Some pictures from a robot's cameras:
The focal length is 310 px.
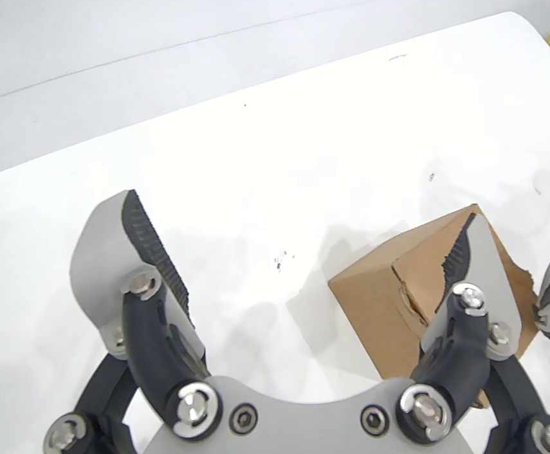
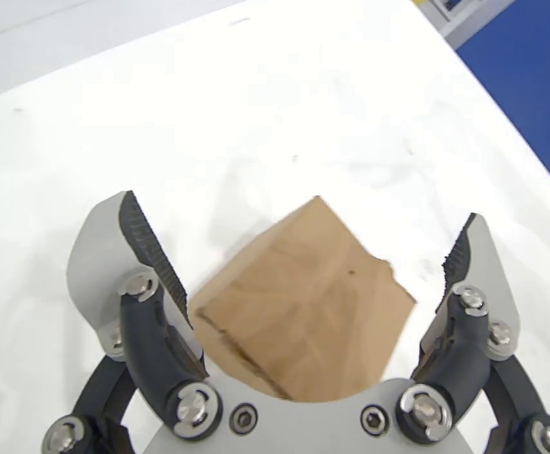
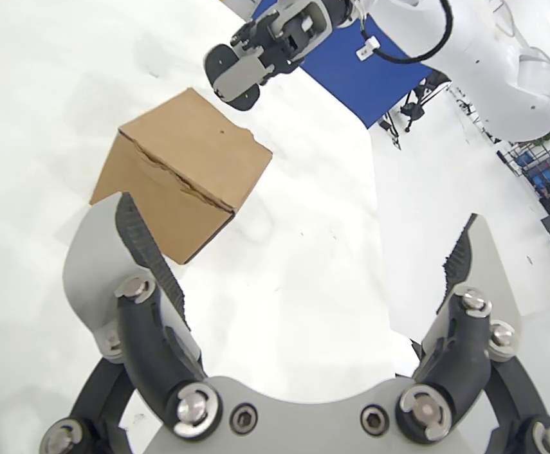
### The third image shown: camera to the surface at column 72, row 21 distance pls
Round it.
12 inches

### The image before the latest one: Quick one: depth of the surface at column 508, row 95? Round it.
34 inches

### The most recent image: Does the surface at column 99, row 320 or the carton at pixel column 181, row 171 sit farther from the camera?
the carton at pixel column 181, row 171

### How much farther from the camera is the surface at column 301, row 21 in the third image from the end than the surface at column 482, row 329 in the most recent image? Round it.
45 inches

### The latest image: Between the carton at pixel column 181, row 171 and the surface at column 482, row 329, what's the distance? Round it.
7 inches

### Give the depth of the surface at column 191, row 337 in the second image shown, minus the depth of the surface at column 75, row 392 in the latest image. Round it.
-4 inches

